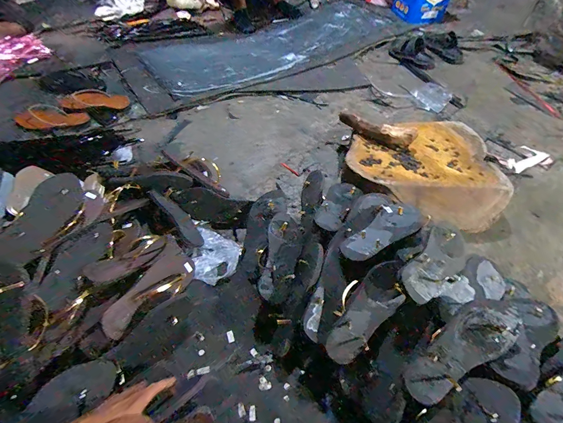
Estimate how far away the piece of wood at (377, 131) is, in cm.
100.5
